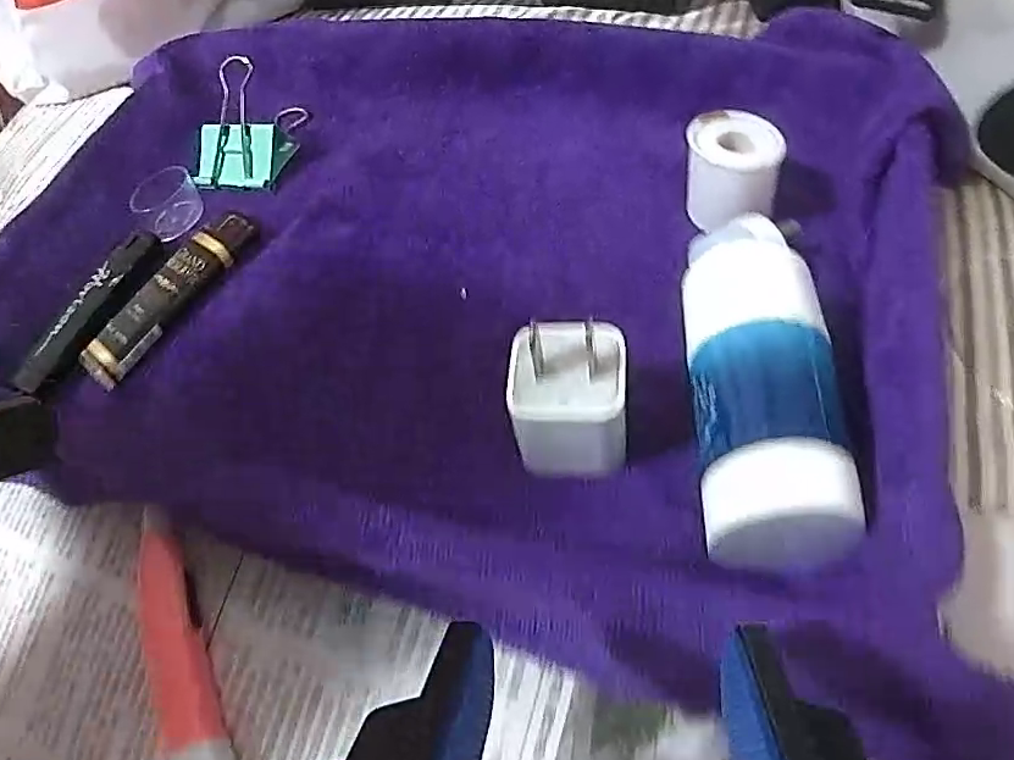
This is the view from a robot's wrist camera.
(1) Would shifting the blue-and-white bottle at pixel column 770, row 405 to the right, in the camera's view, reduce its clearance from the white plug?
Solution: No
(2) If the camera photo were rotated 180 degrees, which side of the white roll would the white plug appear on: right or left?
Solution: Right
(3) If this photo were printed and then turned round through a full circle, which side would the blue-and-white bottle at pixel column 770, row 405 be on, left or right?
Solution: Right
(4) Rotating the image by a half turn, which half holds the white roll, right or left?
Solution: Left
